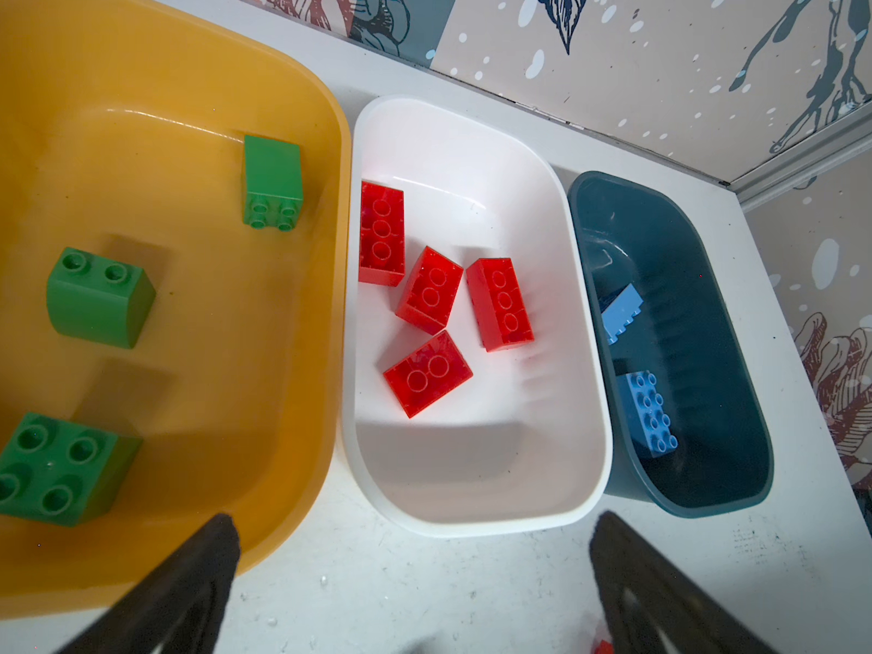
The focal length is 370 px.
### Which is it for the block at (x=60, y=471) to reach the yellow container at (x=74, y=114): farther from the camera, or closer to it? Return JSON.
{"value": "farther"}

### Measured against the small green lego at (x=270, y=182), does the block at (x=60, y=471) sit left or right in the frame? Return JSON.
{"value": "left"}

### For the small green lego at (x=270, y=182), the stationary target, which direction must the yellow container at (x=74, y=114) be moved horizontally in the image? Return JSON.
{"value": "right"}

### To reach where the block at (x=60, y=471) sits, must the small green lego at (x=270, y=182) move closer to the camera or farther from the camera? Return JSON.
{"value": "closer"}

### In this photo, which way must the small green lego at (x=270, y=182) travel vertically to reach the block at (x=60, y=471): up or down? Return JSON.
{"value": "down"}

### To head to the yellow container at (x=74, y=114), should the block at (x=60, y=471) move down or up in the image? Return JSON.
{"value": "up"}

